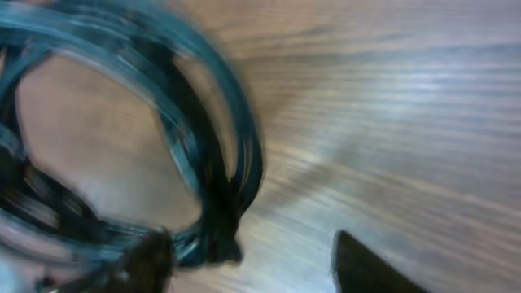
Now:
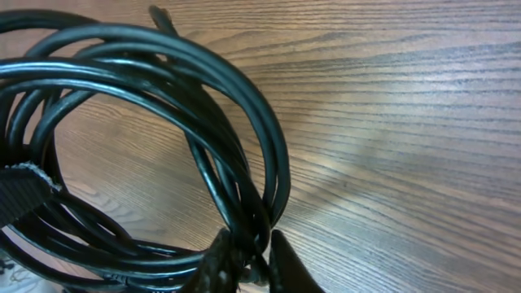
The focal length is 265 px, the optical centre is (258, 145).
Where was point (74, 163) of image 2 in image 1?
[50, 152]
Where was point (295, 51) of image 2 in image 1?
[281, 45]
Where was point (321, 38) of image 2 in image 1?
[308, 33]
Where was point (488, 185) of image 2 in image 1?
[460, 182]
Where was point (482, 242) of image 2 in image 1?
[453, 237]
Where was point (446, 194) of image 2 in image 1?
[422, 191]
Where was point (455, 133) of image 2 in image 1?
[432, 131]
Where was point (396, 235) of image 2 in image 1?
[373, 231]
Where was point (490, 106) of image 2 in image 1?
[466, 106]
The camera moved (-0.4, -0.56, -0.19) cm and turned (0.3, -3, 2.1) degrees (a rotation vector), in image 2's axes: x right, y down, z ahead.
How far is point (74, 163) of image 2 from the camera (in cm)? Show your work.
In image 1: (50, 152)
Lens distortion: small
With the camera's turn undone = (50, 152) rotated by (-0.3, 3, -2.1) degrees = (72, 160)
Parallax in y = 160 - 163 = -3 px, too small to triangulate
Depth ~ 51.3 cm
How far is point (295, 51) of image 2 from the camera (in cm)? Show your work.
In image 1: (281, 45)
Lens distortion: small
With the camera's turn undone = (281, 45) rotated by (-0.3, 3, -2.1) degrees = (291, 45)
Parallax in y = 45 - 51 = -6 px, too small to triangulate
Depth ~ 27.5 cm
